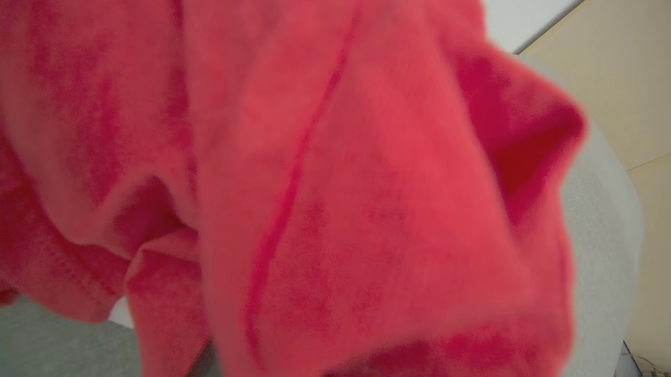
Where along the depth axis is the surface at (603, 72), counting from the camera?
54.7 centimetres

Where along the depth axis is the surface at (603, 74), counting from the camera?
54.7 centimetres

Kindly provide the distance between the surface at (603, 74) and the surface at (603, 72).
0.5 centimetres

